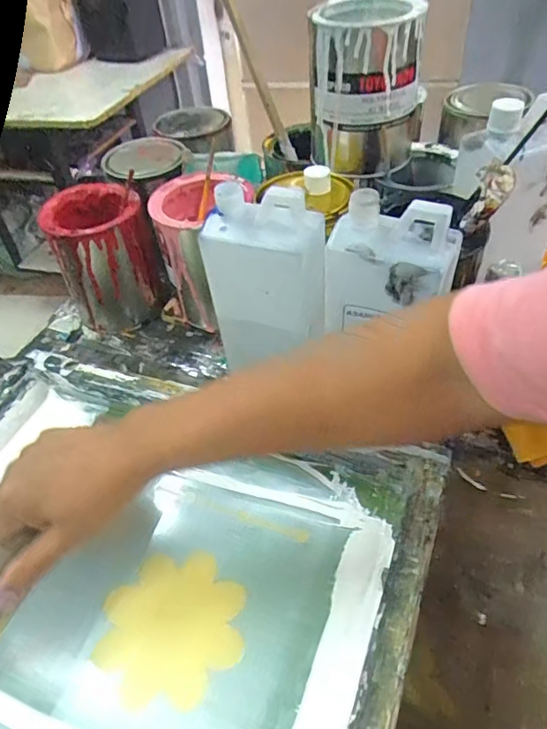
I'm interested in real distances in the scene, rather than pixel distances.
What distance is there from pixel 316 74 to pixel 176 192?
7.27 inches

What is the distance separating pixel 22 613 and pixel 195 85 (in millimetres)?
1906

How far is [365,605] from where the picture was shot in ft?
1.277

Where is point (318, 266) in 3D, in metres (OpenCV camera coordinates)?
(0.036, -0.078, 0.408)

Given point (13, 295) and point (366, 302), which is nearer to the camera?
point (366, 302)

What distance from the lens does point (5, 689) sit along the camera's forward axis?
367 mm

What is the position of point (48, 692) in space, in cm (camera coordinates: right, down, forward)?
(-15.9, 23.1, 36.2)

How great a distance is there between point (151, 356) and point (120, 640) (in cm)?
31.0

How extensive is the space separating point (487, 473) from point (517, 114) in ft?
1.050

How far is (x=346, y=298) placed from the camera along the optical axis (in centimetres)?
42.5

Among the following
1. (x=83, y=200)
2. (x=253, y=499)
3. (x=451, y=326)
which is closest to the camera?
(x=451, y=326)

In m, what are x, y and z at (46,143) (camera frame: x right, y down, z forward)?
(-0.607, -0.590, 1.371)

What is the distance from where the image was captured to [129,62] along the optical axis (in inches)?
60.00

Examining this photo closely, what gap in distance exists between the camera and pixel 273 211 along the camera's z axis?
1.336 feet

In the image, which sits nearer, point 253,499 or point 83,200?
point 253,499

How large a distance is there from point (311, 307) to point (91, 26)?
4.738 ft

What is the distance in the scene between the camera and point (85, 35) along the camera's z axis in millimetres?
1486

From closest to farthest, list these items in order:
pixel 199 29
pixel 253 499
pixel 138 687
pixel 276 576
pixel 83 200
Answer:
pixel 138 687
pixel 276 576
pixel 253 499
pixel 83 200
pixel 199 29

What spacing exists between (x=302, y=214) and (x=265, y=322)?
0.104m

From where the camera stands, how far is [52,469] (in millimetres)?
353

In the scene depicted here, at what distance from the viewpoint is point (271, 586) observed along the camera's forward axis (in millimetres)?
399

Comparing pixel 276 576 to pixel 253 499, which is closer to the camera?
pixel 276 576

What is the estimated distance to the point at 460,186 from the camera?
1.634 feet
